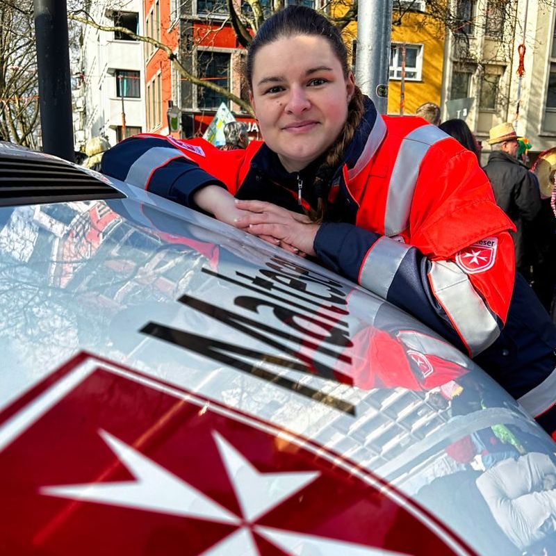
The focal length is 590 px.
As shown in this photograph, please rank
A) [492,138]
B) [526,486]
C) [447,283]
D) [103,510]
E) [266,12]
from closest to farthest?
1. [103,510]
2. [526,486]
3. [447,283]
4. [492,138]
5. [266,12]

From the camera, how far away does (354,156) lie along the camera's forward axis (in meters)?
1.39

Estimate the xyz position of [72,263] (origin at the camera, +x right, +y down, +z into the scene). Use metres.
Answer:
(-0.29, -0.02, 0.82)

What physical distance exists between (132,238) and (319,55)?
0.75 m

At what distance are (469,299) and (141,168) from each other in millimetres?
960

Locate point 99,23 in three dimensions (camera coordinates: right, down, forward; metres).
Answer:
(-2.92, -4.15, 9.63)

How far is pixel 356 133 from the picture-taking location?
1.42 m

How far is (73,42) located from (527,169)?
7764 mm

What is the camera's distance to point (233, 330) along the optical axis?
2.55ft

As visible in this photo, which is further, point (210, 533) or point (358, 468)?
point (358, 468)

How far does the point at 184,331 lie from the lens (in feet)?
2.40

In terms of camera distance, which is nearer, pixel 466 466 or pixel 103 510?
pixel 103 510

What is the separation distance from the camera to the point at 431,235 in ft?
4.14

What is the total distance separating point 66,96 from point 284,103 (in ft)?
3.73

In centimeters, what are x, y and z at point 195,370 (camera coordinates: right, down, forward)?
(-9, 10, 66)

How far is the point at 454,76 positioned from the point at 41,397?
24107 mm

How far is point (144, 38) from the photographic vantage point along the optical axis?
30.8 ft

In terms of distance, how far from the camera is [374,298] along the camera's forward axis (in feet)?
4.05

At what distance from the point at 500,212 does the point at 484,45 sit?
23.4m

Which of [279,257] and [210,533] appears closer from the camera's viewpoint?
[210,533]

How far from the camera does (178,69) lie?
9438 mm

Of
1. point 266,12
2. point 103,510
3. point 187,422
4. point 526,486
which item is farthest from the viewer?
point 266,12

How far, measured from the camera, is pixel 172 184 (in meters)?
1.56
